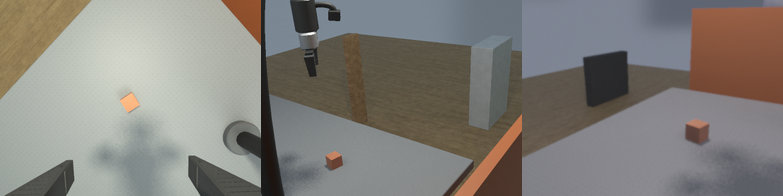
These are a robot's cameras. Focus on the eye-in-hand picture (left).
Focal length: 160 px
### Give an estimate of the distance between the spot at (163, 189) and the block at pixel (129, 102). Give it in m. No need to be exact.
0.27 meters

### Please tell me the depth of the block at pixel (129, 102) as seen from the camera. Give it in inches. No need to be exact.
16 inches

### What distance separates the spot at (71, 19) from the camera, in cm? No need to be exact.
124 centimeters

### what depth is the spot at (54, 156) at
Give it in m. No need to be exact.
0.45 meters

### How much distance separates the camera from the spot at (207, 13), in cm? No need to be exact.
41 centimeters

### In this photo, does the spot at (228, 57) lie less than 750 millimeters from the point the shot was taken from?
yes

